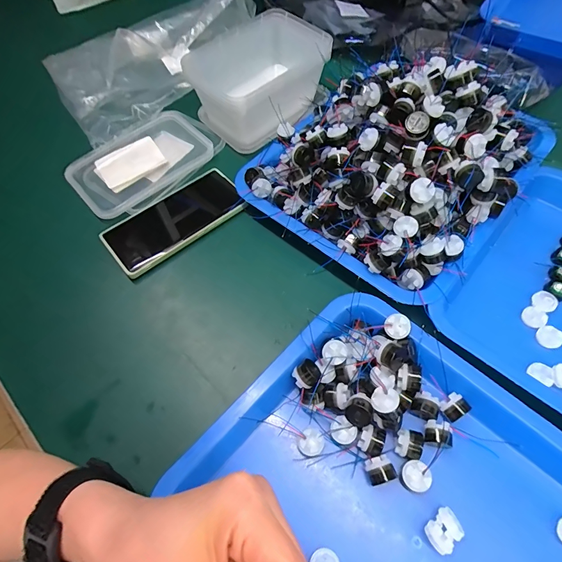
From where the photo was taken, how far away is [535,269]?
1.218 feet

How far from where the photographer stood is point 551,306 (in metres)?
0.34

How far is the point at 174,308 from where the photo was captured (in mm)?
377

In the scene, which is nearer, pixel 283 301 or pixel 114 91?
pixel 283 301

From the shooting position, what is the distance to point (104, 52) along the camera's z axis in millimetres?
489

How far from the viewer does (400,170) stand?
32.1 centimetres

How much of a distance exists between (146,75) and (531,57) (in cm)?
60.8

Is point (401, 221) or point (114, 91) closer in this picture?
point (401, 221)

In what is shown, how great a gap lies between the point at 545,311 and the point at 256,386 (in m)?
0.28

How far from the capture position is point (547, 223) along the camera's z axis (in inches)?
15.57

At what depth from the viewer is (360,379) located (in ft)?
1.01

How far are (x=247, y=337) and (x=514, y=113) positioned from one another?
0.42 meters

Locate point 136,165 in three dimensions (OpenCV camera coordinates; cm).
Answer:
(-17.9, -14.3, 44.4)

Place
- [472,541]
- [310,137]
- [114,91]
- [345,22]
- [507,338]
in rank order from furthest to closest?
[345,22] > [114,91] > [310,137] > [507,338] > [472,541]

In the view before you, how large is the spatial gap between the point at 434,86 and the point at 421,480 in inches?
13.47

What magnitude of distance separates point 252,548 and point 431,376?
212mm

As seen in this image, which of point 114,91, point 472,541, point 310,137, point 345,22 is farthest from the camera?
point 345,22

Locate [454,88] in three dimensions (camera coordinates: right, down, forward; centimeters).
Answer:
(16.5, -18.3, 34.1)

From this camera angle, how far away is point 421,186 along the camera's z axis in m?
0.31

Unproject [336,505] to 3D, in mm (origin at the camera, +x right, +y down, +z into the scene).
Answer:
(43, 175, 279)

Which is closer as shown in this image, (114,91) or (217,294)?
(217,294)

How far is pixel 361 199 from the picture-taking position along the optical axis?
339 millimetres

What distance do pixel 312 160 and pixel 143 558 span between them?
35.0 cm
